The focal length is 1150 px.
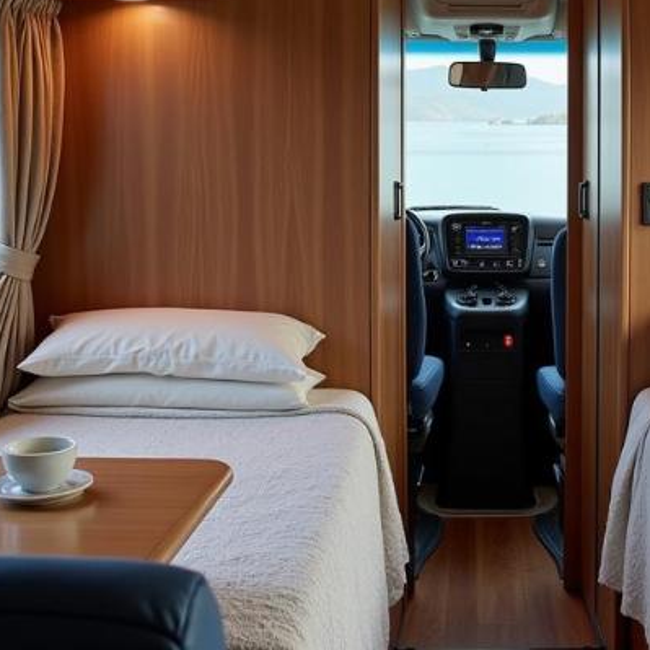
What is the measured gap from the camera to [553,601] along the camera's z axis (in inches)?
150

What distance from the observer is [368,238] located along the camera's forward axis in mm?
3133

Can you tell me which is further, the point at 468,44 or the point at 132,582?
the point at 468,44

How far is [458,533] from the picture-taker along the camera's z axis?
4.50 m

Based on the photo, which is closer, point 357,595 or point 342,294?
point 357,595

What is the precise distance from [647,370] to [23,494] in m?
1.78

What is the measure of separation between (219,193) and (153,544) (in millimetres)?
1622

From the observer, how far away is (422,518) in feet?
15.3

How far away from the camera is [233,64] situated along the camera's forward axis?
313 cm

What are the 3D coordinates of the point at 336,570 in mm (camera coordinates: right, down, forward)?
(24, 440, 2134)

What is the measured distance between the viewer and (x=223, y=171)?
3.17 meters

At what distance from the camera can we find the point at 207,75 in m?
3.15

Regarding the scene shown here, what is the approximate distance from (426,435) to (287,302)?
1.21 meters

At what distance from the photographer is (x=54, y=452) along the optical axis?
190 cm

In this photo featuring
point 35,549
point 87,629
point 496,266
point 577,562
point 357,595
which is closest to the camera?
point 87,629

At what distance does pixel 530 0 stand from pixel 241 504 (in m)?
2.85

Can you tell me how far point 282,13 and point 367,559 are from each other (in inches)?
57.9

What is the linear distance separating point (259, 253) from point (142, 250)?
327mm

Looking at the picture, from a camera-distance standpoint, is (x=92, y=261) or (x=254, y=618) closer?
(x=254, y=618)

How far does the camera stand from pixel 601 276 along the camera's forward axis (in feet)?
11.0

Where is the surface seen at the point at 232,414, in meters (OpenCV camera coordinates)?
(-0.23, 0.22, 2.92)

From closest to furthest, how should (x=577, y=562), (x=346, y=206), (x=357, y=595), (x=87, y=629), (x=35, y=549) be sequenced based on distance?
1. (x=87, y=629)
2. (x=35, y=549)
3. (x=357, y=595)
4. (x=346, y=206)
5. (x=577, y=562)

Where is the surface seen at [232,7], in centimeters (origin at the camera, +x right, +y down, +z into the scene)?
(-25, -87, 310)
